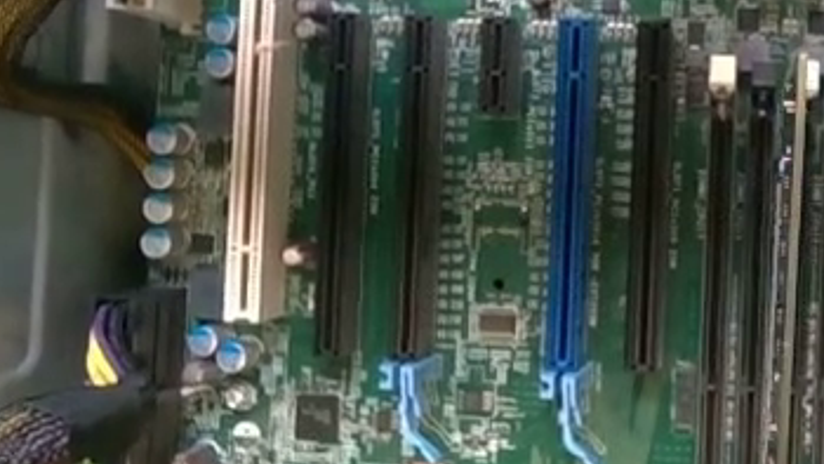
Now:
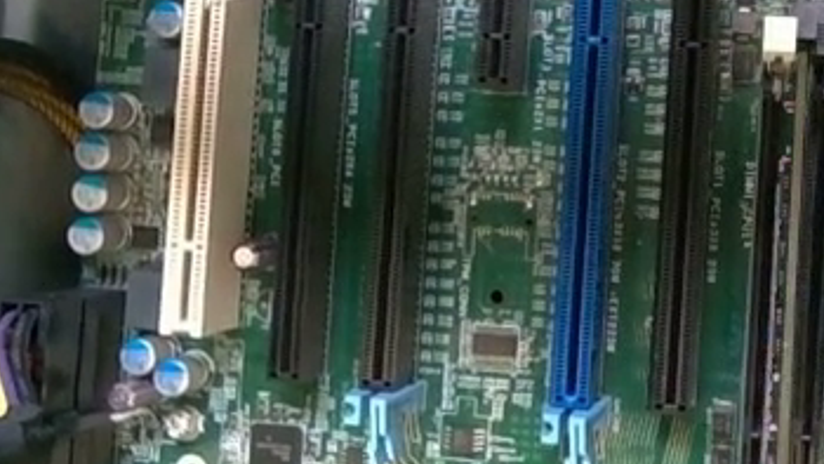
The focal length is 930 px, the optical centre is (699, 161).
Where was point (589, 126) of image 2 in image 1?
[572, 143]
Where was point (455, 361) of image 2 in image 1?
[466, 337]
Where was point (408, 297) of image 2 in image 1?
[427, 286]
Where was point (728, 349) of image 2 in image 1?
[688, 321]
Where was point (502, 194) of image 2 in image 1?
[501, 200]
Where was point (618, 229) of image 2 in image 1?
[596, 227]
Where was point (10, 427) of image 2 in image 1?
[125, 394]
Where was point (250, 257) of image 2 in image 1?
[296, 257]
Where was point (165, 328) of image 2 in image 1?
[228, 316]
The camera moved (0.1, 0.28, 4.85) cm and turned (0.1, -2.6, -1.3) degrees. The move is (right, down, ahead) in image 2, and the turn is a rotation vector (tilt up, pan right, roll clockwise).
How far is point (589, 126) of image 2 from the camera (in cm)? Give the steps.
Same point in image 1: (572, 143)
Lens distortion: small
With the camera's turn undone = (572, 143) rotated by (-0.1, 2.6, 1.3) degrees = (615, 142)
Parallax in x = 615 − 589 = 26 px
Pixels from centre = 615 − 699 = -84 px
Depth = (focal length × move right − pixels from centre × move ahead) ÷ parallax = (930 × 0.1 − (-84) × 4.85) ÷ 26 = (93 − (-407.4)) ÷ 26 = 500.4 ÷ 26 = 19.2 cm
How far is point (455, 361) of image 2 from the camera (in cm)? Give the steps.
Same point in image 1: (466, 337)
Lens distortion: small
With the camera's turn undone = (466, 337) rotated by (-0.1, 2.6, 1.3) degrees = (506, 332)
Parallax in x = 506 − 455 = 51 px
Pixels from centre = 506 − 699 = -193 px
Depth = (focal length × move right − pixels from centre × move ahead) ÷ parallax = (930 × 0.1 − (-193) × 4.85) ÷ 51 = (93 − (-936.05)) ÷ 51 = 1029.05 ÷ 51 = 20.2 cm
